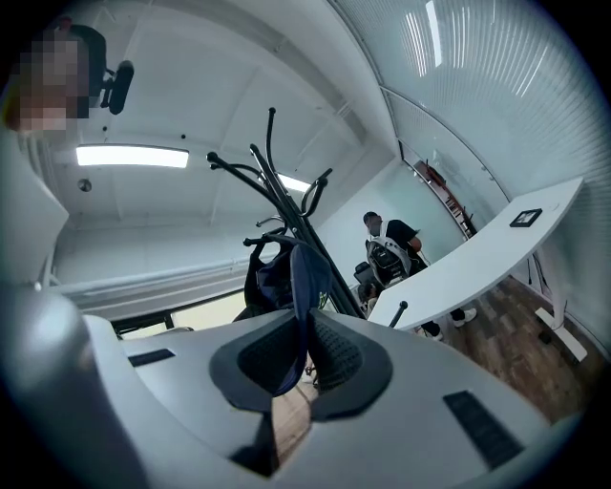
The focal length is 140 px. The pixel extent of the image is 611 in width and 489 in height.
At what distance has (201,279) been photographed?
1.822 m

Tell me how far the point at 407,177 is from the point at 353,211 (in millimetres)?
1440

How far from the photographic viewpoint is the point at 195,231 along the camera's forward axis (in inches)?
84.06

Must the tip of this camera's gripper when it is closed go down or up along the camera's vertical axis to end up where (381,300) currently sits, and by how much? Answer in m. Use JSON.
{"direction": "down", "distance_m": 0.363}

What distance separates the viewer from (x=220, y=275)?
80.56 inches

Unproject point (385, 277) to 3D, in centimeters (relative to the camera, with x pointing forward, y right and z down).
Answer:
(126.8, 77.2, 37.4)

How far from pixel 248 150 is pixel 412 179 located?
322.0 centimetres

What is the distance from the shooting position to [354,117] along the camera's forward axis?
7.542 feet

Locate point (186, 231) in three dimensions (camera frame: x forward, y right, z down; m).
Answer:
(2.025, -2.011, -0.125)

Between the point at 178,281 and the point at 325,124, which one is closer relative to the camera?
the point at 178,281

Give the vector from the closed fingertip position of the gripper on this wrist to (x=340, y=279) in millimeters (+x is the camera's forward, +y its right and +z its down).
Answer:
(197, 83, 35)

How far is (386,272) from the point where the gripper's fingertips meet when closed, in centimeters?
141.7

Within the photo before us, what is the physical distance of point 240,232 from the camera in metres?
2.751

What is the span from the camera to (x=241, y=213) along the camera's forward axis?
2905 millimetres

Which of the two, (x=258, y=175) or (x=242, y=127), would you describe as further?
(x=242, y=127)

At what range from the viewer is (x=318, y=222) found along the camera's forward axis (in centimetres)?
402.1

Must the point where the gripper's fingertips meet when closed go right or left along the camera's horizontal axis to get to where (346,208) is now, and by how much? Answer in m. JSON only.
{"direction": "right", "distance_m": 1.017}

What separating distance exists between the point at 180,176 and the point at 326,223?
10.878 feet

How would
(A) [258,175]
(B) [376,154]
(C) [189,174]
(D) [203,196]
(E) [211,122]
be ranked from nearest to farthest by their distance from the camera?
1. (A) [258,175]
2. (E) [211,122]
3. (C) [189,174]
4. (D) [203,196]
5. (B) [376,154]

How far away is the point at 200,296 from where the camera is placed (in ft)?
6.142

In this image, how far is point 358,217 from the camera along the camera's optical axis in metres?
3.309

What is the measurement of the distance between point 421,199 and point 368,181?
123.9 centimetres

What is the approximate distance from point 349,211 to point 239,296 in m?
3.093

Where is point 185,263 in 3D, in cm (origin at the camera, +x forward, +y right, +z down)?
(178.2, -180.4, 36.4)

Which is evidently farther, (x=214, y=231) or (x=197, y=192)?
(x=214, y=231)

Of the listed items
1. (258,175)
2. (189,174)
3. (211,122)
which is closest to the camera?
(258,175)

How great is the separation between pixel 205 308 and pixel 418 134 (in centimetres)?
396.0
